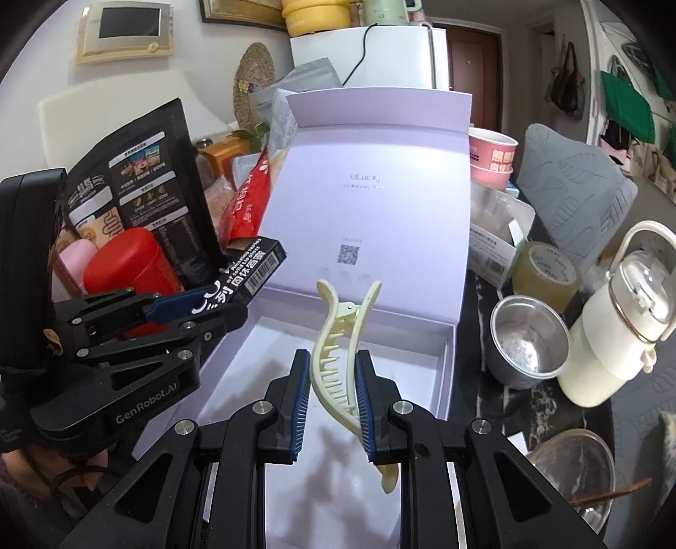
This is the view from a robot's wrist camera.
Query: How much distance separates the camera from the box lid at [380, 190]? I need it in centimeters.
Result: 24.7 centimetres
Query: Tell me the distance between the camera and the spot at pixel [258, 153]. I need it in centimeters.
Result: 44.8 centimetres
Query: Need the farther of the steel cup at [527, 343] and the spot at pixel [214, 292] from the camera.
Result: The steel cup at [527, 343]
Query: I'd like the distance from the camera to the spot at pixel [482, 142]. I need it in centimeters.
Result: 25.2 centimetres
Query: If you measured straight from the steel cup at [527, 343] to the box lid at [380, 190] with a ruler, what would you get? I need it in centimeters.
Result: 23.1 centimetres
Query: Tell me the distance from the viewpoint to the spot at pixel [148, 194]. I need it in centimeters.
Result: 24.3 centimetres
